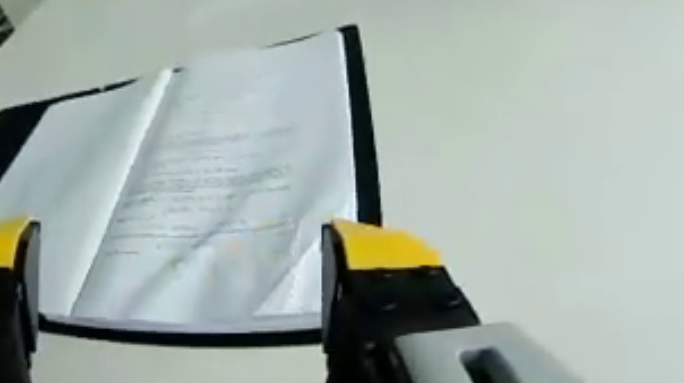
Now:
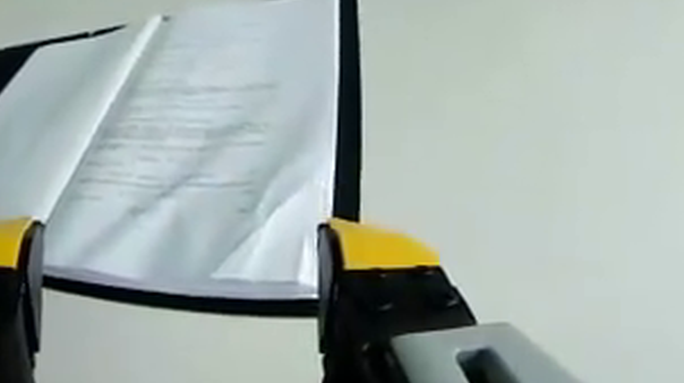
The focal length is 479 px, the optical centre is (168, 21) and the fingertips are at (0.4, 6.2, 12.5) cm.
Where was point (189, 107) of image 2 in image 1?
[212, 157]
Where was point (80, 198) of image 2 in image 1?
[117, 253]
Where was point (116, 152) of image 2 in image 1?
[147, 207]
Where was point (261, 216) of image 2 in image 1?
[295, 256]
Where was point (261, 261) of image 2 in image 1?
[299, 297]
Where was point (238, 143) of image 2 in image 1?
[265, 189]
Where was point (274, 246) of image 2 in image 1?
[310, 282]
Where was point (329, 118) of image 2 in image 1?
[347, 158]
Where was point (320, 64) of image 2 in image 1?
[332, 106]
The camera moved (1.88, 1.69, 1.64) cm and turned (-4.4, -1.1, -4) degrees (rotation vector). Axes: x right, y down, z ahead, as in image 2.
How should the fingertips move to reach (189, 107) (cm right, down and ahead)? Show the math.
In image 1: (212, 157)
Lens distortion: small
Corrected for the turn = (212, 157) rotated by (4.4, 1.1, 4) degrees = (212, 121)
Disparity in x = 212 - 189 = 23 px
Pixels from centre = 212 - 168 = 44 px
Depth = (focal length * move right - pixels from centre * move ahead) / disparity = (479 * 1.88 - 44 * 1.64) / 23 = (900.52 - 72.16) / 23 = 828.36 / 23 = 36.0 cm
Right of the camera = (x - centre x) * depth / focal length = (189 - 168) * 36.0 / 479 = 1.6 cm
Down from the camera = (y - centre y) * depth / focal length = (107 - 21) * 36.0 / 479 = 6.5 cm
Offset = (right, down, depth) - fingertips = (1.6, 6.5, 36.0) - (0.4, 6.2, 12.5) = (1.2, 0.3, 23.5) cm
Between the fingers? no
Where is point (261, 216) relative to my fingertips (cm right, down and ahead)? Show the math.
In image 1: (295, 256)
Lens distortion: too large to triangulate
Depth by eye ≈ 23.8 cm
Right of the camera ≈ 5.0 cm
Down from the camera ≈ 10.4 cm
Offset = (right, down, depth) - fingertips = (5.0, 10.4, 23.8) - (0.4, 6.2, 12.5) = (4.6, 4.2, 11.3) cm
Between the fingers? no
